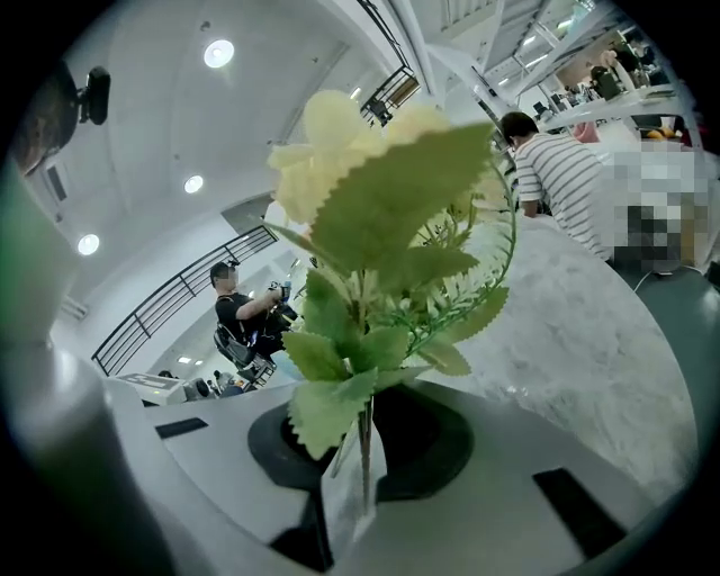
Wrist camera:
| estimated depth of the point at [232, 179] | 4.2 metres |
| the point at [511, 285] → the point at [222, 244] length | 5.9 metres |
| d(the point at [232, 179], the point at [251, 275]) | 3.5 metres |
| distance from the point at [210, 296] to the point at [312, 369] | 5.2 metres |
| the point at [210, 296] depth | 3.5 metres |
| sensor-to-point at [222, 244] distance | 4.0 metres |
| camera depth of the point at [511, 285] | 0.2 metres |
